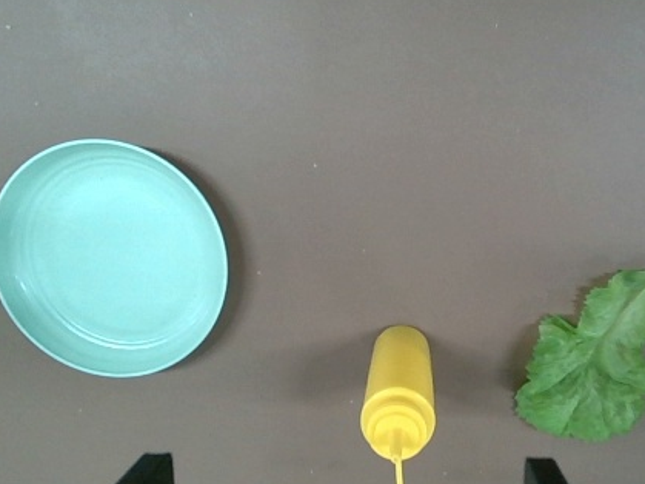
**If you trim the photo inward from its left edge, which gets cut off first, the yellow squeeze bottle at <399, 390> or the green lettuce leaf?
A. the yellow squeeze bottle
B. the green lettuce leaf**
A

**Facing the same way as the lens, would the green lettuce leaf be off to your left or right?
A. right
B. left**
A

